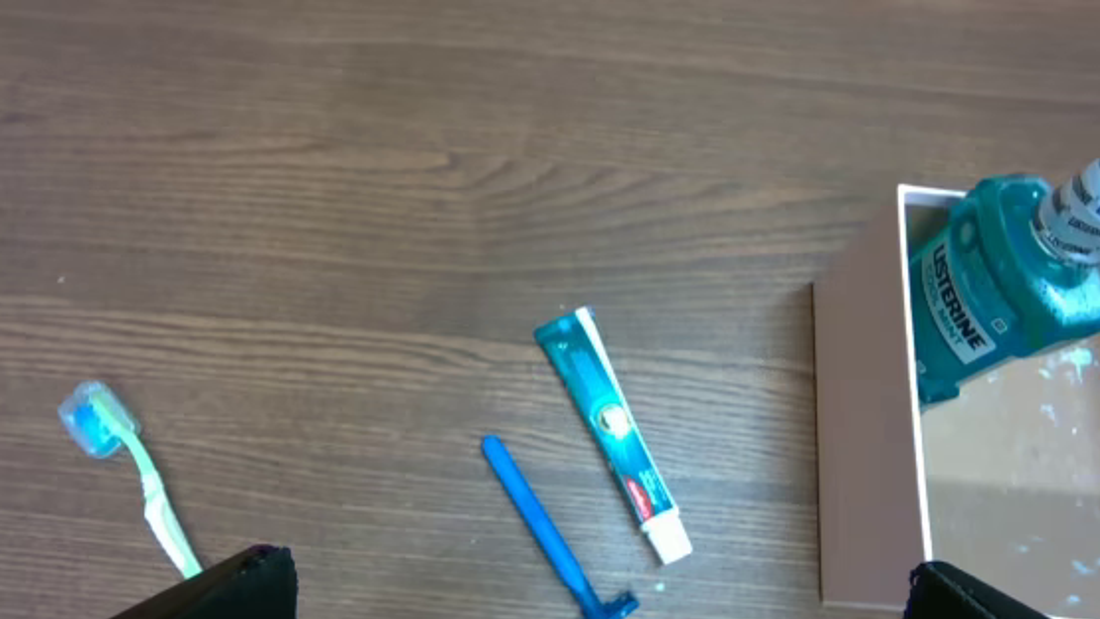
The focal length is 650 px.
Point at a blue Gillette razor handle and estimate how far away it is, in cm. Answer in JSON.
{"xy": [602, 614], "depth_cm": 30.9}
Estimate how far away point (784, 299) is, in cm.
38.2
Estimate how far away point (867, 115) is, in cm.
43.4
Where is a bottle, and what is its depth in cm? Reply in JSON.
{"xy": [1006, 283], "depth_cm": 25.1}
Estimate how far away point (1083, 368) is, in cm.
38.0
